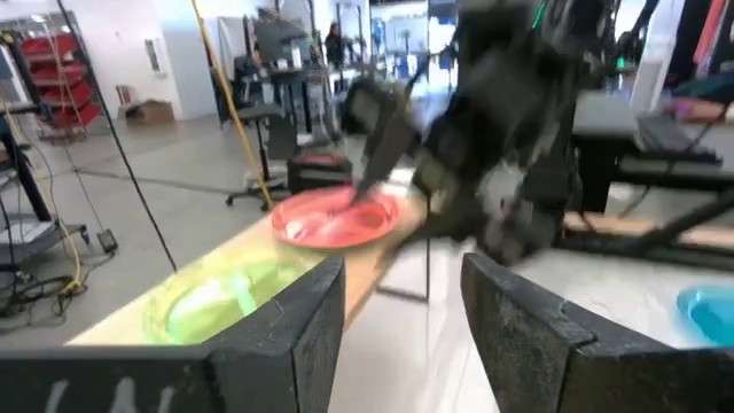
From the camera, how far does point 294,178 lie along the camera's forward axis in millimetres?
2812

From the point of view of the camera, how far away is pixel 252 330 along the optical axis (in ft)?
0.205

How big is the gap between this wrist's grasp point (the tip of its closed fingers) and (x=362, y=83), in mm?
220

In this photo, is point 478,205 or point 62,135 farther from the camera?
point 62,135

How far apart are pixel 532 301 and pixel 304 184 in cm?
277.0

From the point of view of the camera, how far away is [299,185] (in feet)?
9.214

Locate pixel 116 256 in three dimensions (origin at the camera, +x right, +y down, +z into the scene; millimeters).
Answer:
(-1647, 304, 2388)

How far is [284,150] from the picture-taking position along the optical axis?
143.16 inches

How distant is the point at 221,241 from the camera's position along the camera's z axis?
249.2cm

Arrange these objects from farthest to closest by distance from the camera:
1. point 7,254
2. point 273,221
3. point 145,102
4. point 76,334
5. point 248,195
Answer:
point 145,102 > point 248,195 > point 7,254 > point 76,334 > point 273,221

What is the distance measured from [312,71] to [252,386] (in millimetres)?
4250

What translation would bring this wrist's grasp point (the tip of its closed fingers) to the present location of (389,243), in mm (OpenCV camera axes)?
(11, 19, 302)

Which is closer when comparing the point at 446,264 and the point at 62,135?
the point at 446,264

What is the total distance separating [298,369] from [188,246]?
8.806ft

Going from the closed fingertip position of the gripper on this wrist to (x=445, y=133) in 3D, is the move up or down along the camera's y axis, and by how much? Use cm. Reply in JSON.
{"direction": "up", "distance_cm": 7.7}

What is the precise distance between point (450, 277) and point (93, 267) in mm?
2495

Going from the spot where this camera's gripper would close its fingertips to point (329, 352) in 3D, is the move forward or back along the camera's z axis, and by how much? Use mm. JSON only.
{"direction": "back", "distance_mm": 26}

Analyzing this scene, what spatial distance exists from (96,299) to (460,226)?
2336 mm

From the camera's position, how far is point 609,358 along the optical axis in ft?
0.161

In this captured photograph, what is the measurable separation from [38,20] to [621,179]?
625.6cm

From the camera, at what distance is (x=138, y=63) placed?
18.118 ft

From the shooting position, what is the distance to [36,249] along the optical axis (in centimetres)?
225.3

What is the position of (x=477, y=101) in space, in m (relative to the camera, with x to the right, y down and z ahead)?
(0.077, -0.078, 0.265)

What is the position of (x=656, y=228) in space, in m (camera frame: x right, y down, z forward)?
(0.472, 0.032, 0.605)

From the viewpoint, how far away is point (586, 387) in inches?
2.10

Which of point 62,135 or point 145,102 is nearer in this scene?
point 62,135

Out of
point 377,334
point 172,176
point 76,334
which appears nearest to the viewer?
point 377,334
